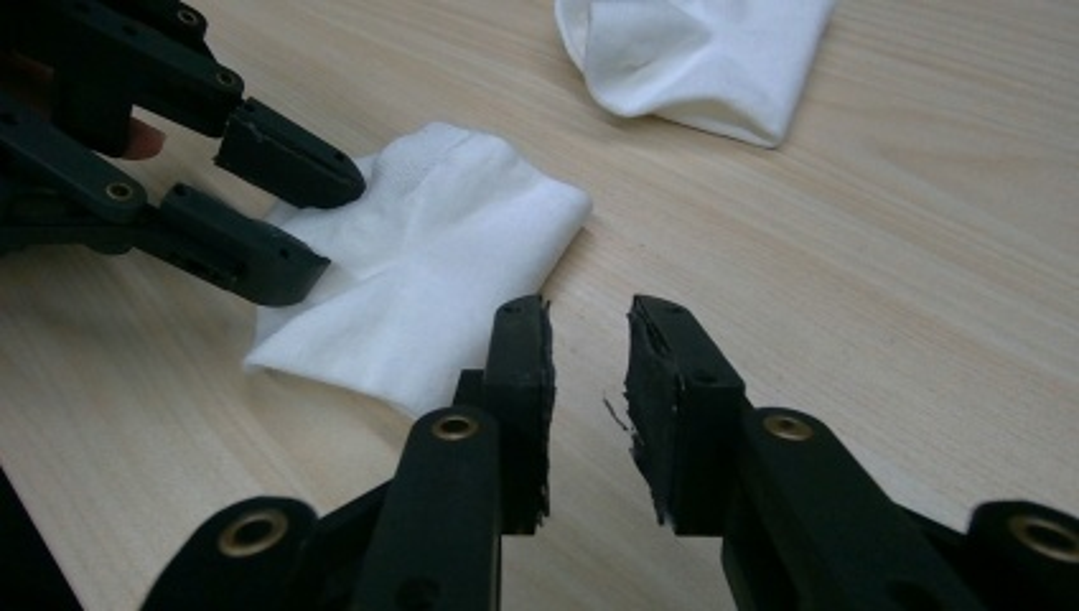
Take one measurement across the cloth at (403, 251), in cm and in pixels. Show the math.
Physical span ≈ 8.2 cm
Edge pixels: (317, 378), (482, 136)
Span in the image = √((482 - 317)² + (378 - 136)²) = 293 px
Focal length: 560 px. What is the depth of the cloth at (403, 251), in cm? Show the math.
Distance from the camera = focal length · physical span / span in the image = 560 · 8.2 / 293 = 15.7 cm
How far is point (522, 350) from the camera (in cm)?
8.0
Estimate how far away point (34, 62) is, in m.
0.147
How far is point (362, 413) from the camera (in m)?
0.147
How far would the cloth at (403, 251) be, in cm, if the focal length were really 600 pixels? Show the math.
Distance from the camera = focal length · physical span / span in the image = 600 · 8.2 / 293 = 16.8 cm
